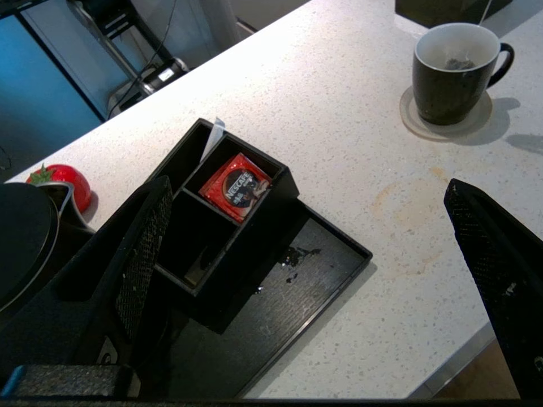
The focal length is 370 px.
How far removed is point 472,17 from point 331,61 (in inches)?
8.33

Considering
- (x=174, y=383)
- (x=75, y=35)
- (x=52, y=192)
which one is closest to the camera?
(x=52, y=192)

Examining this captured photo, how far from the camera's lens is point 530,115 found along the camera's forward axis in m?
0.45

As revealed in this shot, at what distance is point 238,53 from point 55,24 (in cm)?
117.4

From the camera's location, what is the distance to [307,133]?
516 millimetres

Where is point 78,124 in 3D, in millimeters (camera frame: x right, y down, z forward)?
(-873, -357, 1692)

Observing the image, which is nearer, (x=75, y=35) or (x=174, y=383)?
(x=174, y=383)

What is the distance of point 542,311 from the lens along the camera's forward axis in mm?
79

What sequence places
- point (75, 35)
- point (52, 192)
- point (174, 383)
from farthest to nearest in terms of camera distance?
point (75, 35)
point (174, 383)
point (52, 192)

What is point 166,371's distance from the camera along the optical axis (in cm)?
38.2

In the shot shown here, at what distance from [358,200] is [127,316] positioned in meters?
0.38

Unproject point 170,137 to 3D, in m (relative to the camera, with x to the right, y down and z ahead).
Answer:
(-0.155, -0.102, 0.576)

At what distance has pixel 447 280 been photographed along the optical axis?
1.204ft

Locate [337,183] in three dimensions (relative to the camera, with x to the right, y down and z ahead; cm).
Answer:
(8.4, -2.4, 46.0)

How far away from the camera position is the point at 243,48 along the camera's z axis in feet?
2.16

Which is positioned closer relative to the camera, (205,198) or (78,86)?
(205,198)

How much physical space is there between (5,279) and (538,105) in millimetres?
582

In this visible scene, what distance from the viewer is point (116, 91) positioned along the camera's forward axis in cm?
171.1

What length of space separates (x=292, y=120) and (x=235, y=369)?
13.36 inches

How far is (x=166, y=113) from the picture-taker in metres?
0.61

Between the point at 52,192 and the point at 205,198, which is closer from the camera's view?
the point at 52,192

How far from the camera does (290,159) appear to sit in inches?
19.60

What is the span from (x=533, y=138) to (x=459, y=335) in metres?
0.26
